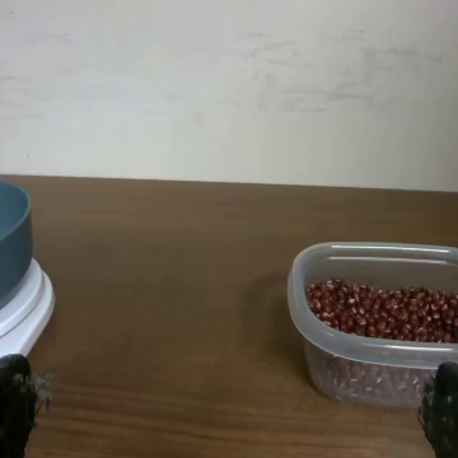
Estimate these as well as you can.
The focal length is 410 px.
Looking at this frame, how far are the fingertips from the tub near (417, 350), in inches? 7.0
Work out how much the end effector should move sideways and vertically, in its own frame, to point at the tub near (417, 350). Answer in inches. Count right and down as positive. (4.1, 3.6)
